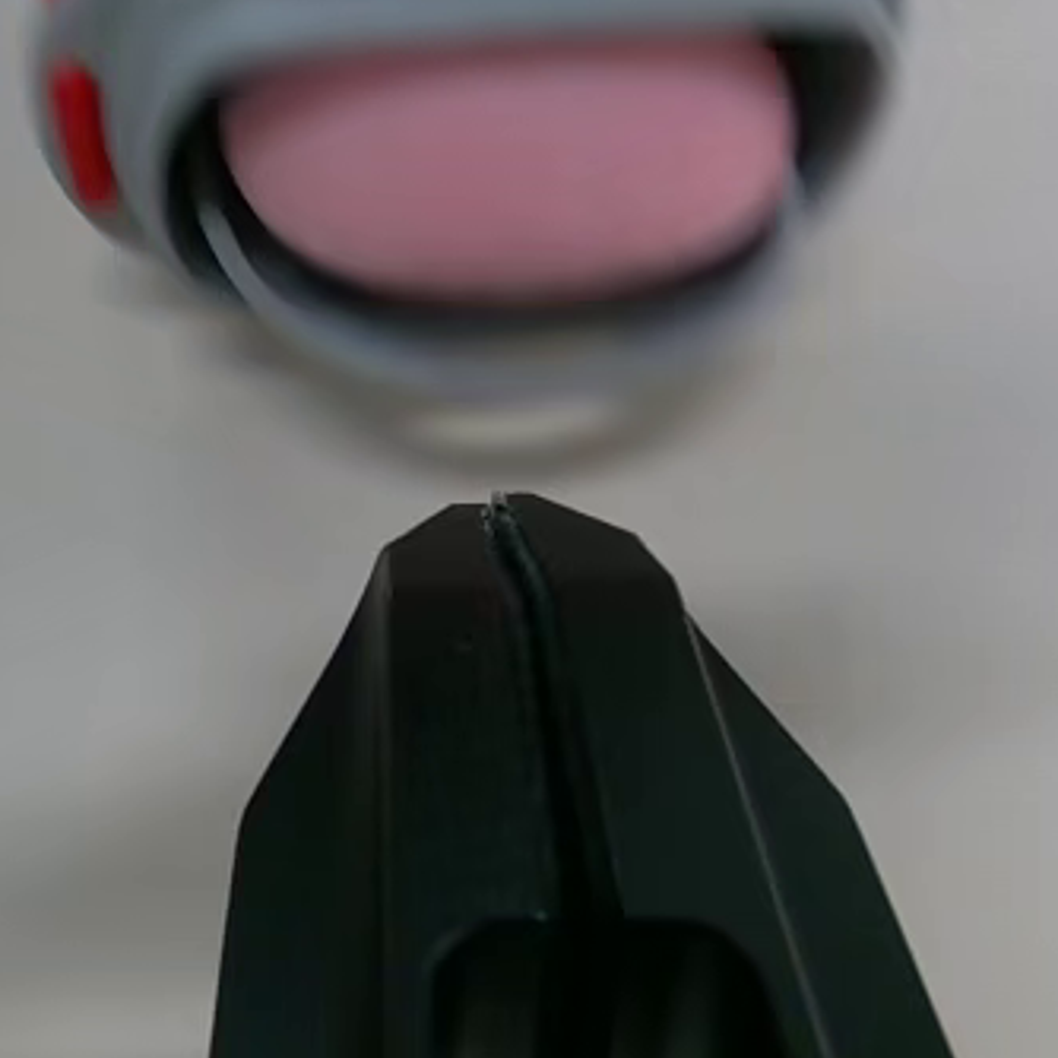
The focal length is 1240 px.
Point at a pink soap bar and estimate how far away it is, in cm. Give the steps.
Pixel: (514, 159)
Opposite edges: (241, 190), (791, 157)
Apparent span = √((791 - 241)² + (190 - 157)²) = 551 px
Actual span ≈ 4.2 cm
Depth = focal length · actual span / apparent span = 1240 · 4.2 / 551 = 9.5 cm
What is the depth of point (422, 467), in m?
0.120
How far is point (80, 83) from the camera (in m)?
0.102
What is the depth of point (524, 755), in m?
0.064
